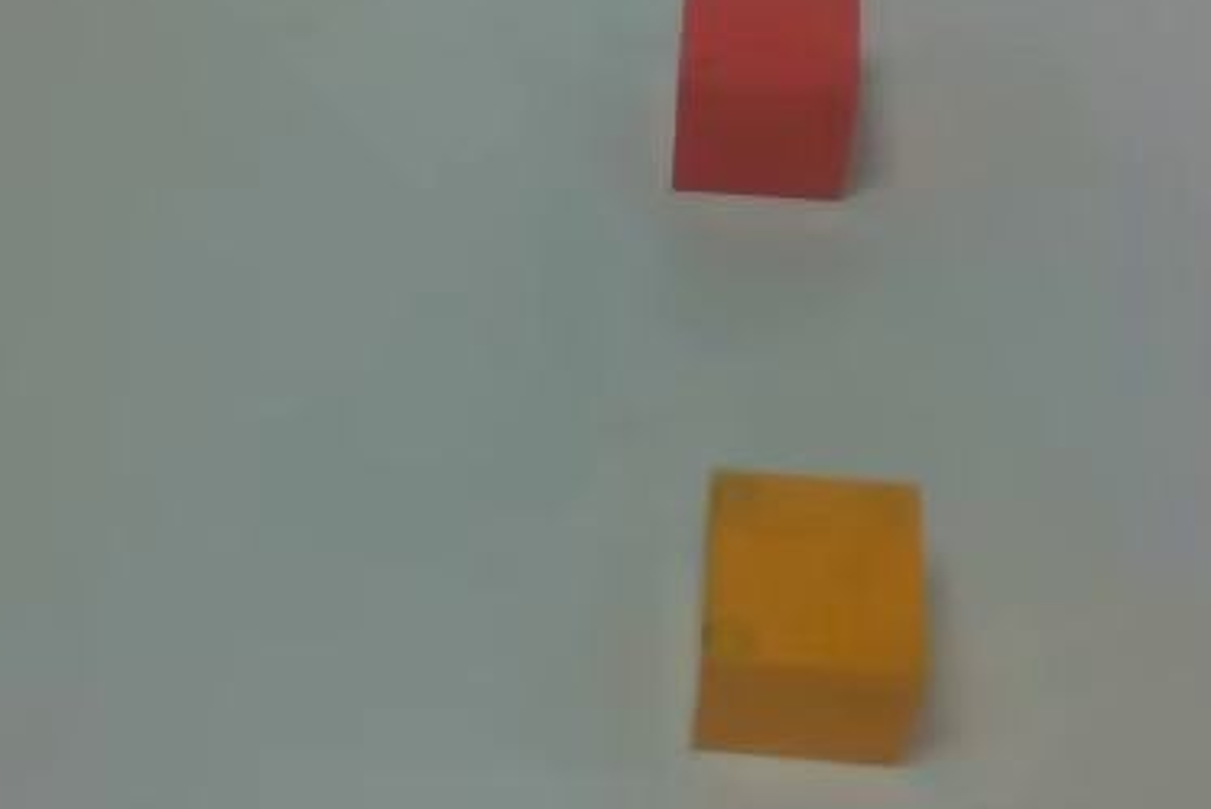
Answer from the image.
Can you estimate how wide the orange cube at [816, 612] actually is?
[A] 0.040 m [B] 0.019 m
[A] 0.040 m
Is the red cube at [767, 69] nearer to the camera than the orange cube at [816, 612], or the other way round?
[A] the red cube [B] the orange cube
[B] the orange cube
